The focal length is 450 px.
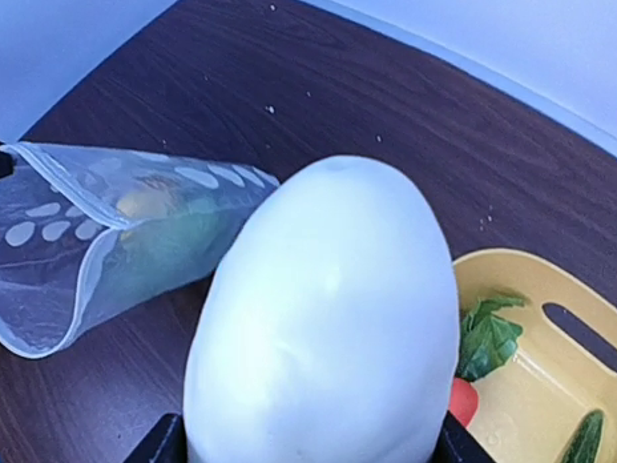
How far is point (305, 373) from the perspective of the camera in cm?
6.8

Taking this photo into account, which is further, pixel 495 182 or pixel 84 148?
pixel 495 182

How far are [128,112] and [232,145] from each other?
0.639 feet

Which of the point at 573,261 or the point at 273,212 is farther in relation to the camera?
the point at 573,261

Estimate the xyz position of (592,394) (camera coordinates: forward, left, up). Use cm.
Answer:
(29.1, -22.1, -13.2)

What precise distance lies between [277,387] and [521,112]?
46.0 centimetres

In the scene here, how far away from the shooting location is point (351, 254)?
7.3 cm

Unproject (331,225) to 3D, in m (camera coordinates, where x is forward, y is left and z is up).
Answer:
(0.075, -0.004, 0.001)

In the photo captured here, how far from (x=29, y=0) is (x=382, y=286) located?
76.8 cm

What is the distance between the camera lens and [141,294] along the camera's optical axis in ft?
0.826

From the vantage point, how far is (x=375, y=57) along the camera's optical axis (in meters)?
0.517

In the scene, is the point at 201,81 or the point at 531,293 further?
the point at 201,81

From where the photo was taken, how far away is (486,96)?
45.4 cm

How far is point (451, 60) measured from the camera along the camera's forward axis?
49.3 centimetres

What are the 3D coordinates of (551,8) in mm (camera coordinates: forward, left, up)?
(354, -236, 210)

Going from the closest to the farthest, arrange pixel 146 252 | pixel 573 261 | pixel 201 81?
pixel 146 252 < pixel 573 261 < pixel 201 81

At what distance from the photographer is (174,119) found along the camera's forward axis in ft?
1.812

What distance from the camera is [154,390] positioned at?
39.4cm

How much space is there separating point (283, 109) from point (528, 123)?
277 millimetres

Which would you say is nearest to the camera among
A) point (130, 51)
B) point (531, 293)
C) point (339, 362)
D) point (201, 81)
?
point (339, 362)

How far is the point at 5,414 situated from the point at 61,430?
95mm

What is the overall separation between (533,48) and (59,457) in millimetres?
656

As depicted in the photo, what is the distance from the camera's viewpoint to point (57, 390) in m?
0.415
